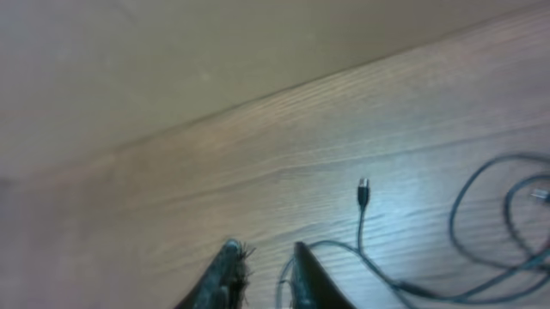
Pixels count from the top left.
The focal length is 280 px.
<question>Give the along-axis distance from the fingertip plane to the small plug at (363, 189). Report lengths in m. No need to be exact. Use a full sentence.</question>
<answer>The small plug at (363, 189) lies ahead of the gripper tips, along the gripper axis, by 0.30 meters.</answer>
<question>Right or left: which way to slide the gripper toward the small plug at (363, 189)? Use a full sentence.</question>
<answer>To line up with the small plug at (363, 189), the gripper must shift right.</answer>
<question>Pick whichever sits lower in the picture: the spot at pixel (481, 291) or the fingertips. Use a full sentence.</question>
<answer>In the picture, the spot at pixel (481, 291) appears lower than the fingertips.</answer>
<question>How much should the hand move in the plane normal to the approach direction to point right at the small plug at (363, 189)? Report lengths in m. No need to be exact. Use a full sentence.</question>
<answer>It's 0.14 meters to the right and 0.16 meters down in the gripper's frame.</answer>
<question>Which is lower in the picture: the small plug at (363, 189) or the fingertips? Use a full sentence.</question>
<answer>In the picture, the fingertips appear lower than the small plug at (363, 189).</answer>
